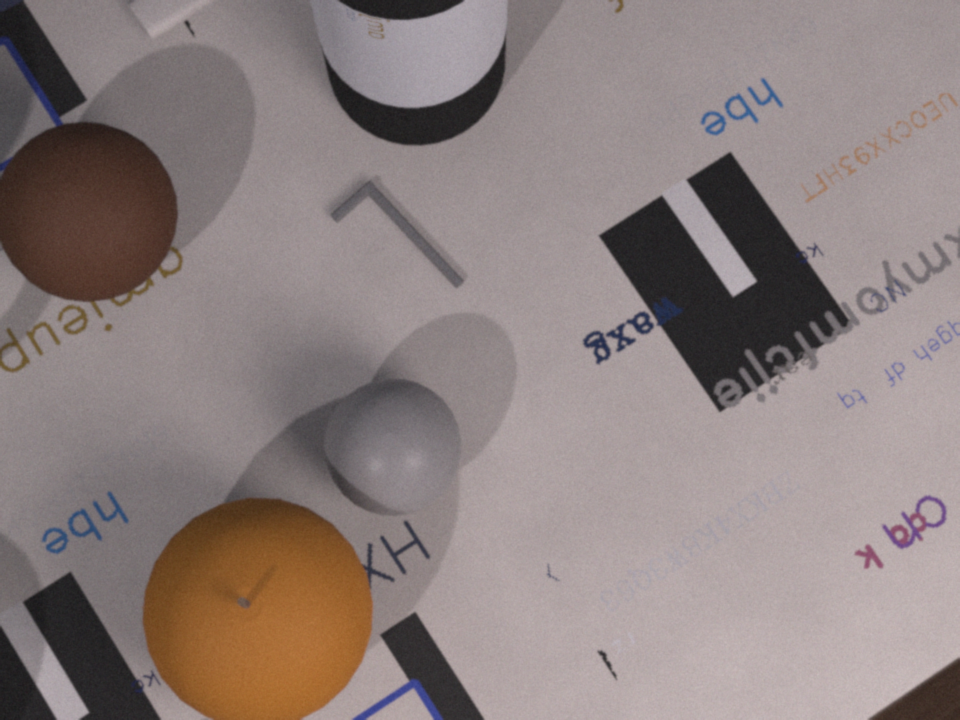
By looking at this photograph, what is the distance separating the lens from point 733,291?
0.65 meters

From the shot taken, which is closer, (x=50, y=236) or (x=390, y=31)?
(x=390, y=31)

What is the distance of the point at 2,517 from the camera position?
2.089ft

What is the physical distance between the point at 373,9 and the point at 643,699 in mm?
233

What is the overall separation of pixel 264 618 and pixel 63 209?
0.456 feet

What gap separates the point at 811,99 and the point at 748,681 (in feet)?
0.64

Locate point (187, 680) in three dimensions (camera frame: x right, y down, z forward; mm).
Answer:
(-85, 93, 575)

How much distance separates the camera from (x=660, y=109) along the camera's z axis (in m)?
0.66

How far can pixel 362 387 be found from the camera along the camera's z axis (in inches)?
24.18

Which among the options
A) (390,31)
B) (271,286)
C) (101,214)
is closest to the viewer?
(390,31)

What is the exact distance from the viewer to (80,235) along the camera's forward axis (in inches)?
23.63

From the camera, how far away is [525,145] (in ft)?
2.17

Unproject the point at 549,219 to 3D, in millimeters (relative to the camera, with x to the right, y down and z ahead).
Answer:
(23, -46, 655)

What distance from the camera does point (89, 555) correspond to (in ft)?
2.08

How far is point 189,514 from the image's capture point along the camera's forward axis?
0.64 metres

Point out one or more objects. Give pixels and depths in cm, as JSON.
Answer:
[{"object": "ball", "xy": [86, 211], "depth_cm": 59.9}]

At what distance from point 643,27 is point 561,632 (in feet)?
0.67

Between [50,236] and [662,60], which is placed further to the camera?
[662,60]
